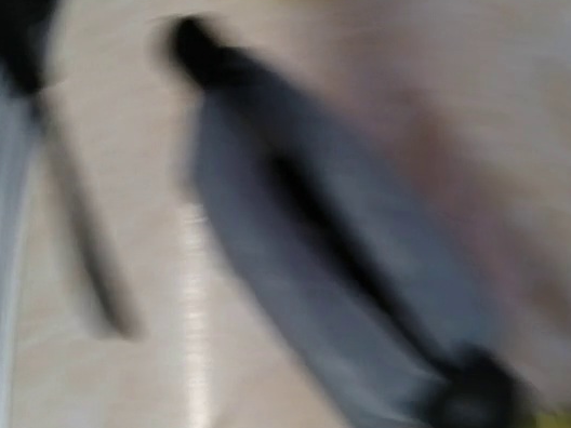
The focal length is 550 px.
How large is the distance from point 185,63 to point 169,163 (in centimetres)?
11.7

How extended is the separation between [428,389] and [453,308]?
0.096 feet

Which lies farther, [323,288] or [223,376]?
[223,376]

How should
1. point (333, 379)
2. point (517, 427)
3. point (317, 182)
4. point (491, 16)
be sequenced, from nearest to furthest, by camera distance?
1. point (517, 427)
2. point (333, 379)
3. point (317, 182)
4. point (491, 16)

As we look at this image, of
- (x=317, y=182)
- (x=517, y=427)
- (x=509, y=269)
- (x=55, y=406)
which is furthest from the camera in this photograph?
(x=55, y=406)

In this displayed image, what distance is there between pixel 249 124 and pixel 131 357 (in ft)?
0.530

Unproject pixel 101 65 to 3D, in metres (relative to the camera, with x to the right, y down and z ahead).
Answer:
(-0.152, -0.123, 0.436)

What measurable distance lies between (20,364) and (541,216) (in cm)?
33.7

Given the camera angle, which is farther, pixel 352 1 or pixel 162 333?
pixel 352 1

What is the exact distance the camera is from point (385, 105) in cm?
34.3

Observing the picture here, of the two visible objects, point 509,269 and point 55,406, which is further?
point 55,406

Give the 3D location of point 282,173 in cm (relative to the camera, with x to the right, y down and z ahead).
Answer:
(-0.1, -1.8, 24.2)

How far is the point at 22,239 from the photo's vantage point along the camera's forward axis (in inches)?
15.07

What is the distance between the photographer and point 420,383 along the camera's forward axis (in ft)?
0.568

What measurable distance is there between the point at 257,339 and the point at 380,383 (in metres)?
0.133

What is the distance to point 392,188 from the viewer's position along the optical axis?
21.8 cm

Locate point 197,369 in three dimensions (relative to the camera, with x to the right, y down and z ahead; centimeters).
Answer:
(-5.0, 8.8, 30.5)

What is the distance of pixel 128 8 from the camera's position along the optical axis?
1.504ft

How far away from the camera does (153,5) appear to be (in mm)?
449

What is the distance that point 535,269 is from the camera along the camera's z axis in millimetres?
275

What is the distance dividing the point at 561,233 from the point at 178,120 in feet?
0.852

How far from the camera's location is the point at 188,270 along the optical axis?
0.333 metres

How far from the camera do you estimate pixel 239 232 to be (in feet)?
0.752
